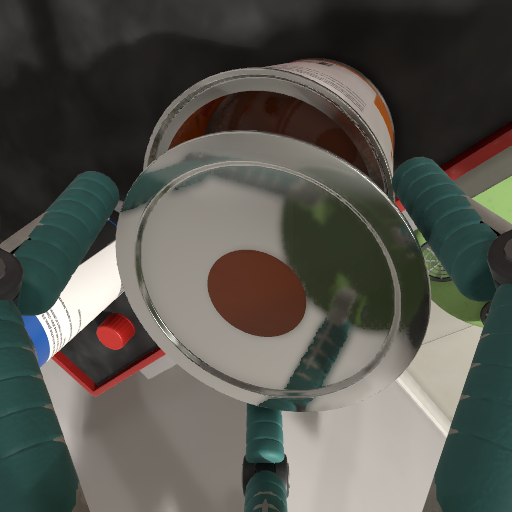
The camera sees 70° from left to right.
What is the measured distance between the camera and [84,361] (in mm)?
466

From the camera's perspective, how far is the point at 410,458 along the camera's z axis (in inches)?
48.00

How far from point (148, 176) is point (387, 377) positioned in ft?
0.302

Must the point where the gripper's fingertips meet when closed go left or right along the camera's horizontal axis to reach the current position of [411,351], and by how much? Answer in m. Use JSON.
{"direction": "right", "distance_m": 0.043}

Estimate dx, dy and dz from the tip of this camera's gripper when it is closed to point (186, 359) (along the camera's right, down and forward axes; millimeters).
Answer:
(-27, 39, 6)

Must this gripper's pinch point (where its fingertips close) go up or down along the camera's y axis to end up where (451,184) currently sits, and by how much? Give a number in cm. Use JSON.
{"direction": "up", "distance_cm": 1.8}

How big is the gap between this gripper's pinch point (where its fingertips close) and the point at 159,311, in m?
0.041

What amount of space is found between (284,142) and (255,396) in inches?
3.62

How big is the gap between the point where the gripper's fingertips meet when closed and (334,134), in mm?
84

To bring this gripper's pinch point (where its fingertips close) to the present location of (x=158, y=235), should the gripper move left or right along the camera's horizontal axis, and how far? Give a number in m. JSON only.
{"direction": "left", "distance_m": 0.031}

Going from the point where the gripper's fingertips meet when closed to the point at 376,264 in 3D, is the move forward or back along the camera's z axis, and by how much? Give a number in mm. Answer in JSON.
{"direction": "back", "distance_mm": 34}

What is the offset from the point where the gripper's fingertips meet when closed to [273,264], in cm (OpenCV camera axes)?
(0.4, 0.3, -2.5)

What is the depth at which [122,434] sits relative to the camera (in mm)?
611

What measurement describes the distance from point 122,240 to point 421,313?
9.2 cm

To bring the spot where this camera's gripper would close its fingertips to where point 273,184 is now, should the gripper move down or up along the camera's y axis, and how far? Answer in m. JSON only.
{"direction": "up", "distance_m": 0.018}

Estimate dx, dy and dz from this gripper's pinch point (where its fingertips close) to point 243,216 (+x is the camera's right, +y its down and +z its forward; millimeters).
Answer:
(-4, -11, -29)

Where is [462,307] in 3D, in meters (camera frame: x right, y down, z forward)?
(0.593, 0.148, 1.043)

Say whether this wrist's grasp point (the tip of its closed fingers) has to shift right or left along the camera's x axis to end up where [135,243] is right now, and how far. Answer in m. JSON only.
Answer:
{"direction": "left", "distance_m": 0.039}

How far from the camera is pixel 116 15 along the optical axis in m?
0.245

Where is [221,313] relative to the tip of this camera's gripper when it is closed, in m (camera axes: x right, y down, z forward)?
(-0.012, 0.020, -0.009)
